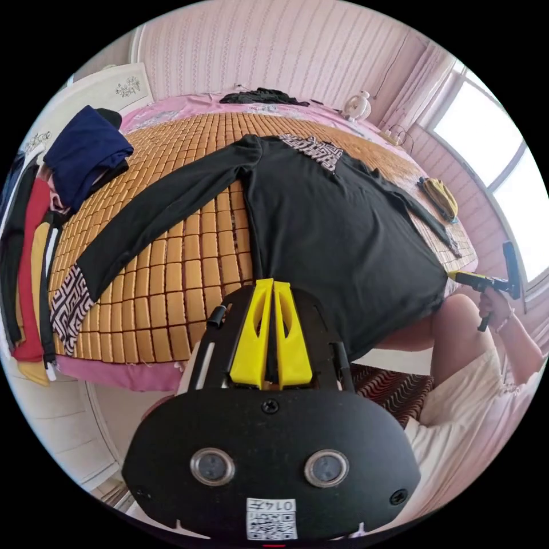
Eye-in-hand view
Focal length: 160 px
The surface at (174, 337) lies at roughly 16.6 cm from the camera.
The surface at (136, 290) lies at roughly 17.5 cm from the camera.
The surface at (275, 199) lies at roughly 27.1 cm from the camera.
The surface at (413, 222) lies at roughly 37.5 cm from the camera.
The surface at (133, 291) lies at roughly 17.3 cm from the camera.
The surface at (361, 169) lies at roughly 42.1 cm from the camera.
